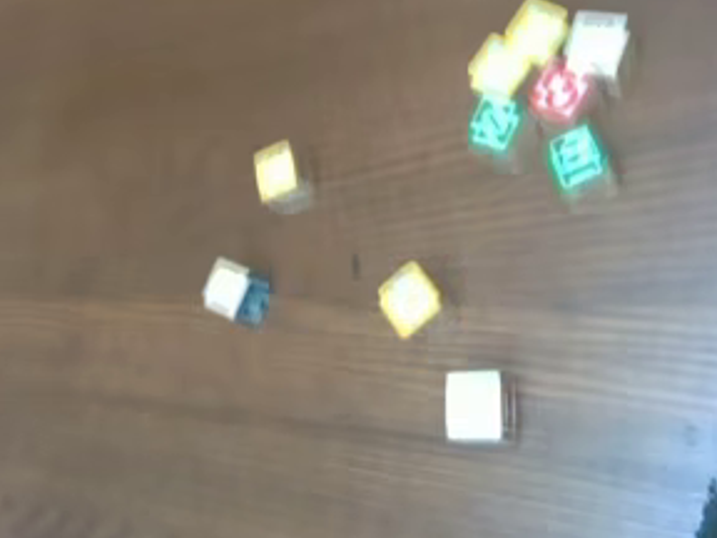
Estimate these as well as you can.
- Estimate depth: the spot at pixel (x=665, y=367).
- 43.5 centimetres.
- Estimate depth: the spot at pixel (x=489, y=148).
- 48.6 centimetres.
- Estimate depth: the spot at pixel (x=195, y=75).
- 67.1 centimetres.
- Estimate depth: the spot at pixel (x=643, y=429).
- 43.2 centimetres.
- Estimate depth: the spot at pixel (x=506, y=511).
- 45.3 centimetres.
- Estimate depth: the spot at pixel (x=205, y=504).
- 54.7 centimetres.
